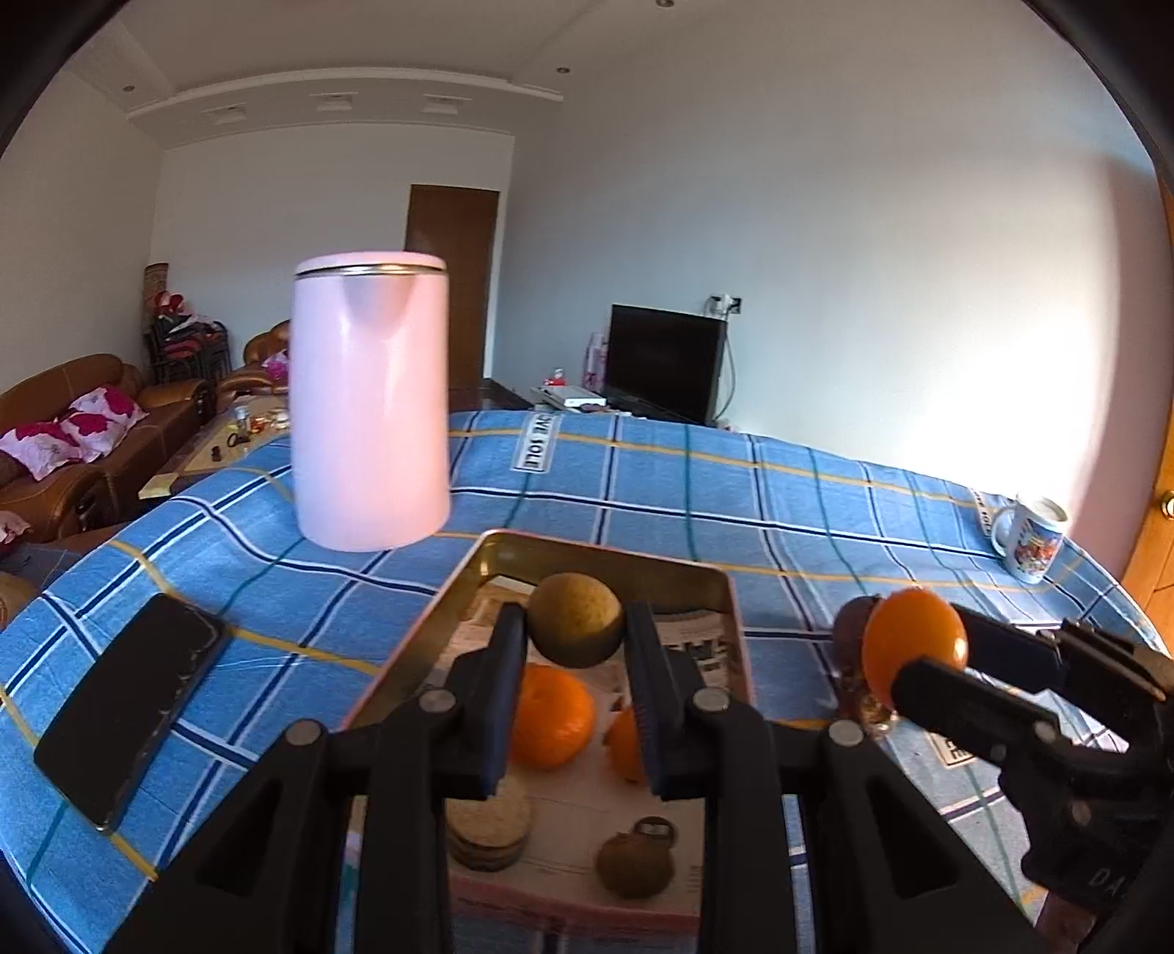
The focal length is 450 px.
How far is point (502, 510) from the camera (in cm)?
39.7
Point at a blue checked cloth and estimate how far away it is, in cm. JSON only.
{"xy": [808, 531], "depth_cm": 40.9}
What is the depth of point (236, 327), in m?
2.956
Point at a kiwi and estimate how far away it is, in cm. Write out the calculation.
Position in the image: (572, 614)
Endpoints: (527, 620), (622, 620)
Apparent size = 622 - 527 = 95 px
Real size ≈ 2.5 cm
Depth = focal length · real size / apparent size = 450 · 2.5 / 95 = 11.8 cm
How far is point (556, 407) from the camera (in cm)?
230.6
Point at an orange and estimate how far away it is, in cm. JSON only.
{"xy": [910, 624], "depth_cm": 10.0}
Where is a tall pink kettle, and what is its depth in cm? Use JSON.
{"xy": [368, 332], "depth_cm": 25.7}
